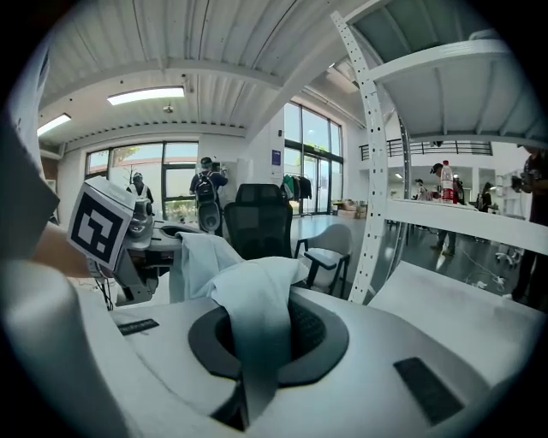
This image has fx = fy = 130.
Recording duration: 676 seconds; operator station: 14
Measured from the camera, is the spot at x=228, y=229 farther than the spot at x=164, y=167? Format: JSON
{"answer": false}
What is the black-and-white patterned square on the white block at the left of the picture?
A square visual marker
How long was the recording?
The recording lasted 676 seconds.
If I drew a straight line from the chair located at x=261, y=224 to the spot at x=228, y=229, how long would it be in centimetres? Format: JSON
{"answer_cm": 24}
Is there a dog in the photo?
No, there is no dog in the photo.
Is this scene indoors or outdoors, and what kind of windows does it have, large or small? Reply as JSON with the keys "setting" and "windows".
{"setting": "indoors", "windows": "large"}
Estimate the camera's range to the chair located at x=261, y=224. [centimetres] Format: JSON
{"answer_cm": 93}
